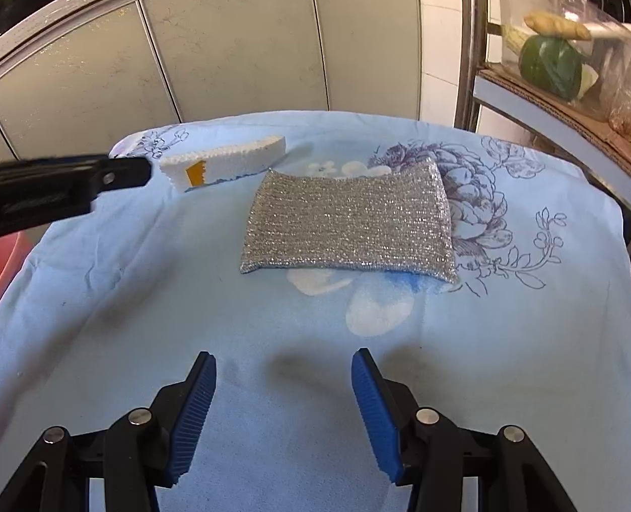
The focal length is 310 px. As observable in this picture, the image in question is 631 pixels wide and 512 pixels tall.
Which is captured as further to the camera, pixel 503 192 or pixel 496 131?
pixel 496 131

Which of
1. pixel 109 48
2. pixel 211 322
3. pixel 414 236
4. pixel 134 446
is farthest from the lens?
pixel 109 48

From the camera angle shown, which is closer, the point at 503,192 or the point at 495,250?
the point at 495,250

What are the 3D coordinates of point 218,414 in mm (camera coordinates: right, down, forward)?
(-44, 73, 125)

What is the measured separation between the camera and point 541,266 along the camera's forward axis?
165mm

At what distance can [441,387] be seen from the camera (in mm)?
127

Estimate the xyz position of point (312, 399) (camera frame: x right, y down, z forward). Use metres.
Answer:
(0.000, 0.064, 0.129)

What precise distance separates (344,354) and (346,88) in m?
0.855

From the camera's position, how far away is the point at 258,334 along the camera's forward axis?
15.3 centimetres

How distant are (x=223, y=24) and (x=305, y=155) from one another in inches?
21.71

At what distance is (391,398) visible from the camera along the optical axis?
8.6cm

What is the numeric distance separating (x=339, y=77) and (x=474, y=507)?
3.010 feet

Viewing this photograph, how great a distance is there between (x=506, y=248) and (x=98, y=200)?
0.355 m

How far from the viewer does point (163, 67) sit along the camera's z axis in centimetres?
53.1

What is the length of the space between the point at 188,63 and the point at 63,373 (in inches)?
26.36

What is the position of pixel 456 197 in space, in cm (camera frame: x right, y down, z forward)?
(10.5, -4.4, 21.1)

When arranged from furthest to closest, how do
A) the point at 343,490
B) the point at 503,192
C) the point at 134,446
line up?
the point at 503,192 > the point at 343,490 > the point at 134,446

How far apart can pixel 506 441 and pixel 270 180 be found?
21.0 cm

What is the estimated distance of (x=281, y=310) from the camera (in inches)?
6.36

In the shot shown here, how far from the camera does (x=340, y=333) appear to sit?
0.494 feet

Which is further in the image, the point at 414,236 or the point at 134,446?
the point at 414,236

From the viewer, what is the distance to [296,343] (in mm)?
148

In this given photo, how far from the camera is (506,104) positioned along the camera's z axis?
1.091 ft
